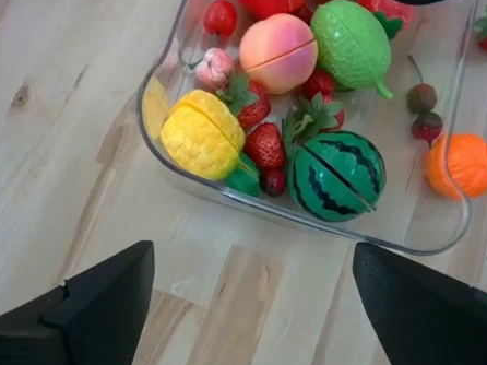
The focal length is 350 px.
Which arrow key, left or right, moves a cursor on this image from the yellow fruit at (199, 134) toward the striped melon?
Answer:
Right.
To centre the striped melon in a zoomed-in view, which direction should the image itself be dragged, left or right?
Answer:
Left.
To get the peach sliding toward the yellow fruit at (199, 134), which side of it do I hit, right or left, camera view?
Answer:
Right.
